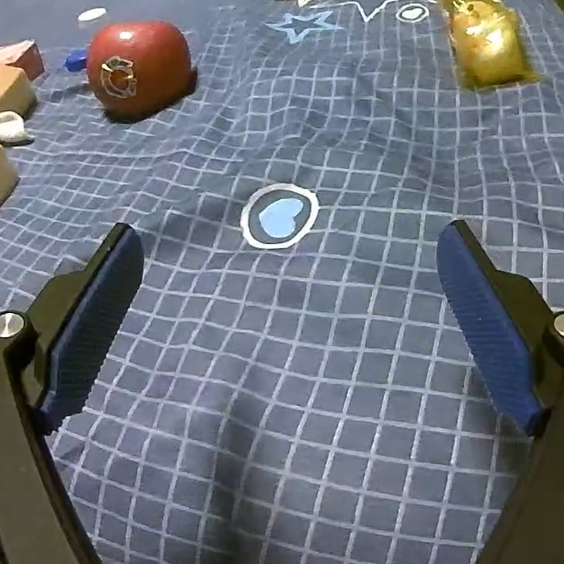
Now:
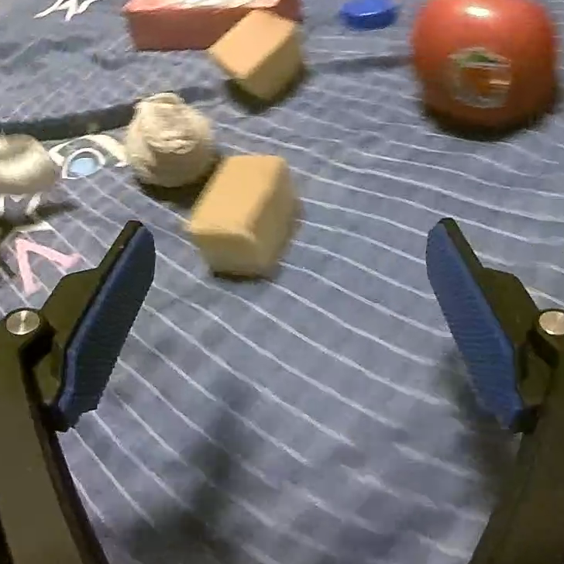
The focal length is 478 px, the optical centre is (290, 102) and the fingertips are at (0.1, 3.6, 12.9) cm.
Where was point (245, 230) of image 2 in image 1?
out of view
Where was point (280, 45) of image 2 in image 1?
[12, 84]
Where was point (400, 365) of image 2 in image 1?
[54, 244]
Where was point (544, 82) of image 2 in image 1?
[179, 75]
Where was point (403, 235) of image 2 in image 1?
[71, 181]
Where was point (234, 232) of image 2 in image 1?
out of view
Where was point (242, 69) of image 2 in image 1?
out of view
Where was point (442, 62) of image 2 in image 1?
[99, 72]
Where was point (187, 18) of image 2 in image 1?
out of view
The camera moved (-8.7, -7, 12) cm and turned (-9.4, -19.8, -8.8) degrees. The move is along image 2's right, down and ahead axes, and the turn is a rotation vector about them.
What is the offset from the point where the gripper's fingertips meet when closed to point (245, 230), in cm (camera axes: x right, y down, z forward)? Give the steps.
Same point in image 1: out of view, so can't triangulate
Depth ≈ 17.6 cm
Right of the camera ≈ -1.7 cm
Down from the camera ≈ 4.9 cm
From the fingertips = (right, down, depth) − fingertips = (-1.7, 4.9, 17.6) − (0.1, 3.6, 12.9) = (-1.8, 1.3, 4.7) cm
Between the fingers? no
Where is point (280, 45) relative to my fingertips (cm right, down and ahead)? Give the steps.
Same point in image 1: (12, 84)
Lens distortion: too large to triangulate
Depth ≈ 27.9 cm
Right of the camera = (x − centre x) × depth / focal length = (280 − 290) × 27.9 / 478 = -0.6 cm
Down from the camera = (y − centre y) × depth / focal length = (45 − 102) × 27.9 / 478 = -3.3 cm
From the fingertips = (right, down, depth) − fingertips = (-0.6, -3.3, 27.9) − (0.1, 3.6, 12.9) = (-0.7, -6.9, 15.0) cm
Between the fingers? no
